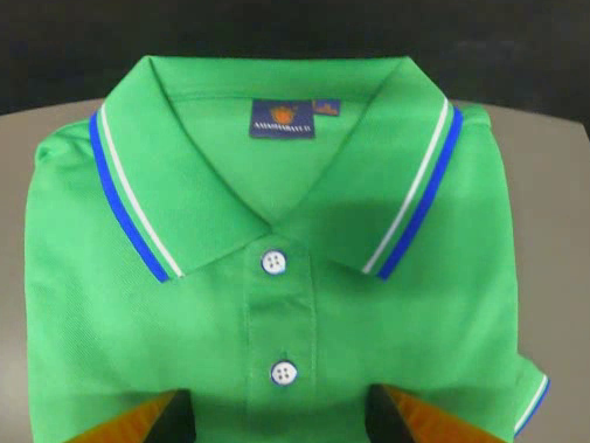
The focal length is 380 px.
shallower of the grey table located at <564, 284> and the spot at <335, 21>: grey table located at <564, 284>
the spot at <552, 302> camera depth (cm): 19.6
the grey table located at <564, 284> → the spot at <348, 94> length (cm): 19.6
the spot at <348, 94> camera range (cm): 22.7
